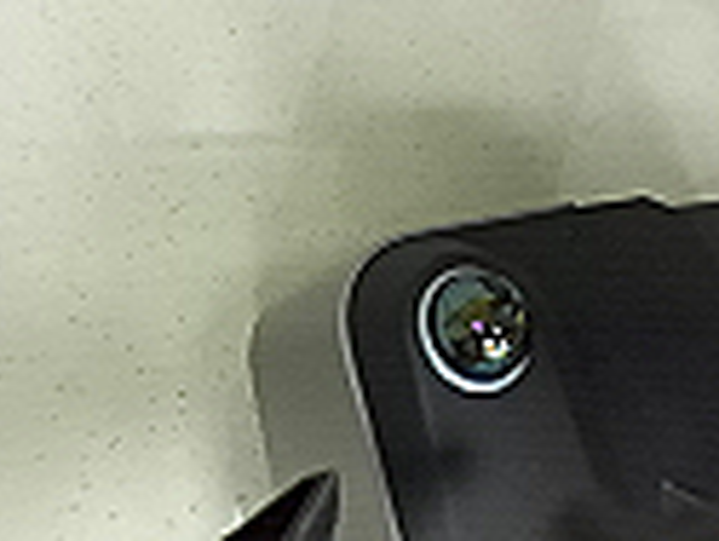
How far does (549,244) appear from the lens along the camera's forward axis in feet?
0.83

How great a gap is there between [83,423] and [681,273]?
1.434 feet

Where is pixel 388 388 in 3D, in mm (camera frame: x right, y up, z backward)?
(11, -45, -201)

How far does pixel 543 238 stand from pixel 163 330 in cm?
34.2

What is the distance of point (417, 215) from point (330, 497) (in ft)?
1.35

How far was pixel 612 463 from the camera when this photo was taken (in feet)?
0.69

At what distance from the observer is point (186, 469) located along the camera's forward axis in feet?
1.43

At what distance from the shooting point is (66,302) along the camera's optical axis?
1.500 feet

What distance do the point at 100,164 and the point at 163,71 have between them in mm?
120

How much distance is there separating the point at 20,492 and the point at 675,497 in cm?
43.5

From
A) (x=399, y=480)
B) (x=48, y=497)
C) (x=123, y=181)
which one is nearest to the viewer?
(x=399, y=480)

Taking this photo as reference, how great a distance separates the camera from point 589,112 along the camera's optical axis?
2.284 ft

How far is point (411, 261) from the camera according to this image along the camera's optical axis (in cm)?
22.3

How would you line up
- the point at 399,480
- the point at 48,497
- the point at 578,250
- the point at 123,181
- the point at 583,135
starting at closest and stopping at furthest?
the point at 399,480
the point at 578,250
the point at 48,497
the point at 123,181
the point at 583,135

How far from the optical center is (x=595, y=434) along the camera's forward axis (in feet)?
0.70

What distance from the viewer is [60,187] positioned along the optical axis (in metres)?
0.49

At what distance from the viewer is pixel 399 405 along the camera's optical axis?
20.0 cm

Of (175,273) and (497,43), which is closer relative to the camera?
(175,273)

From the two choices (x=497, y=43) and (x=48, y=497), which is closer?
(x=48, y=497)

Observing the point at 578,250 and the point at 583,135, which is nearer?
the point at 578,250

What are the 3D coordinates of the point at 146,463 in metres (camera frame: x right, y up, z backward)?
(-0.167, -0.153, -0.432)

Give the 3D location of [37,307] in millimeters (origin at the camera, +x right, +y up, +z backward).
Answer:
(-260, -30, -451)

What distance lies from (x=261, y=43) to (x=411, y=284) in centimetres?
47.2
